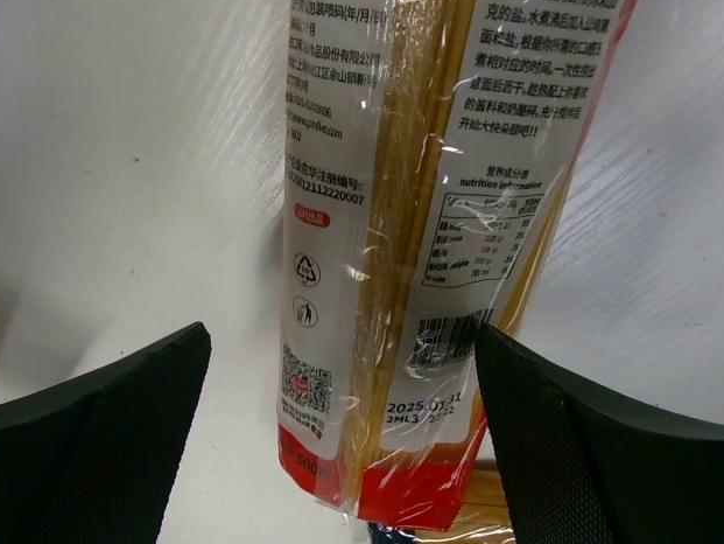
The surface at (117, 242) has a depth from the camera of 7 in.
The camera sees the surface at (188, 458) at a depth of 10 in.
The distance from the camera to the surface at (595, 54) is 4 in.
